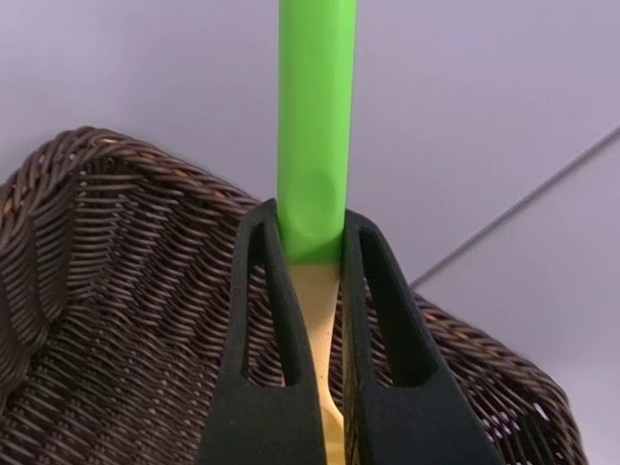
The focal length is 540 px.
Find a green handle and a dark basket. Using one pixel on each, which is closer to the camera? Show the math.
Green handle: at (309, 152), depth ≈ 11.1 cm
Dark basket: at (7, 412), depth ≈ 24.3 cm
Compare the depths: 11.1 < 24.3
Answer: green handle
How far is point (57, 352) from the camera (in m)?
0.272
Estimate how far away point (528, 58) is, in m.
0.186
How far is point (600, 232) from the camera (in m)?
0.227
